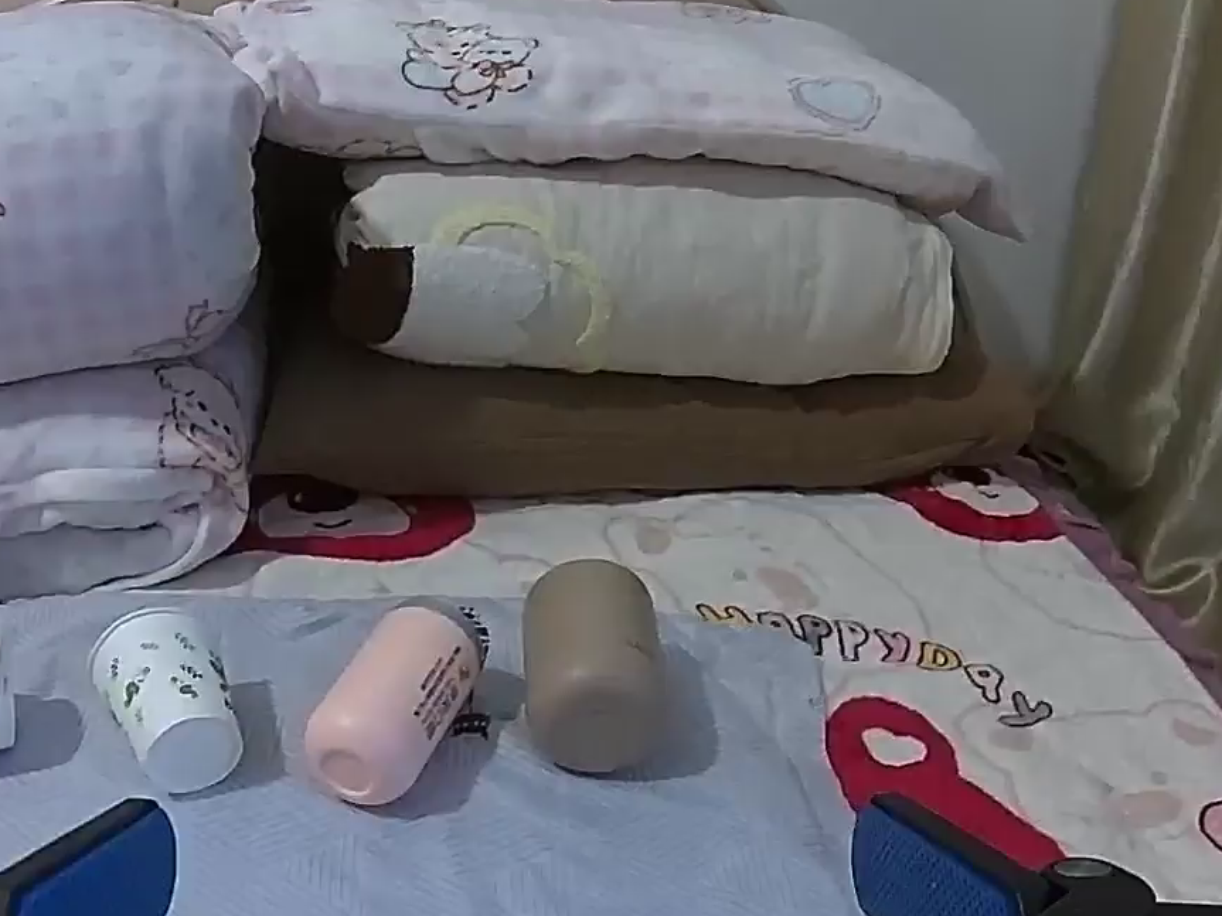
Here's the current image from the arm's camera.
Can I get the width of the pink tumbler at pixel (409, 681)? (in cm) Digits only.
6.1
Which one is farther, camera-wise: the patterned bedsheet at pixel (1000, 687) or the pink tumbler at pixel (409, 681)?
patterned bedsheet
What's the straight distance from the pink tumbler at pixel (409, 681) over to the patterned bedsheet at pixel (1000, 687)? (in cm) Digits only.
42.6
